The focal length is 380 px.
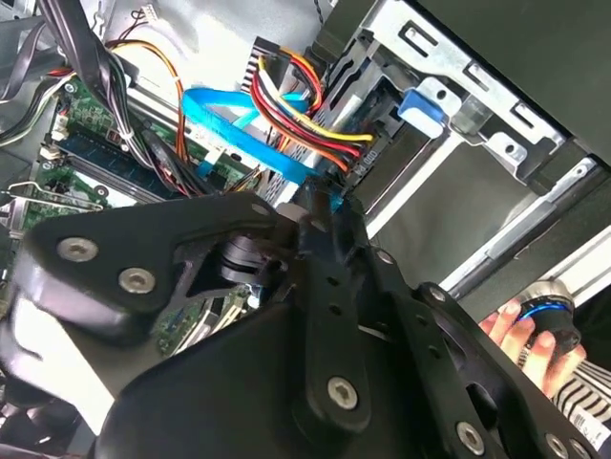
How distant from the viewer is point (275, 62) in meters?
0.147

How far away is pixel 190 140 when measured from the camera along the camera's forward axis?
25.3 centimetres

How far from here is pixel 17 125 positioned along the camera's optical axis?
27.8 cm

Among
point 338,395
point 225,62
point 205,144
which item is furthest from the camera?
point 225,62

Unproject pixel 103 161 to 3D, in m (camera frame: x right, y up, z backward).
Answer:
(-0.145, 0.048, -0.274)

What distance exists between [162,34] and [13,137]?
0.138 meters

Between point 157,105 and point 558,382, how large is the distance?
0.482 metres

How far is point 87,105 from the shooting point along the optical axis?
0.276 meters

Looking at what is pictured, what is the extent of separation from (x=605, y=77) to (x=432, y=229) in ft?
0.421

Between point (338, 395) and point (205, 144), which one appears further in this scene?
point (205, 144)

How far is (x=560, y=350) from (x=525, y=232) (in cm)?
30.5

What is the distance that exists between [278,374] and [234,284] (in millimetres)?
41

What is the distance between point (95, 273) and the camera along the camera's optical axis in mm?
66

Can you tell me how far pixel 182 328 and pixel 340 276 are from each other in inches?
10.96

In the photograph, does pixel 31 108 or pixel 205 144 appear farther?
pixel 31 108

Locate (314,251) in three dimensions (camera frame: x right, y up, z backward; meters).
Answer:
(0.003, -0.007, -0.110)

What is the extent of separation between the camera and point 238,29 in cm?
26.1

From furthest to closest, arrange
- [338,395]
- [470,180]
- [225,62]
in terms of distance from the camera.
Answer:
[225,62] > [470,180] > [338,395]

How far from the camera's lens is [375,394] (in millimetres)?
74

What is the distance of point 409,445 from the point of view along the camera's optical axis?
0.219 feet

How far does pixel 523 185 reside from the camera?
0.166 meters

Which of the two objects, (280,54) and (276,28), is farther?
(276,28)

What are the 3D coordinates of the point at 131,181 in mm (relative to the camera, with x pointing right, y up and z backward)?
(-126, 34, -277)
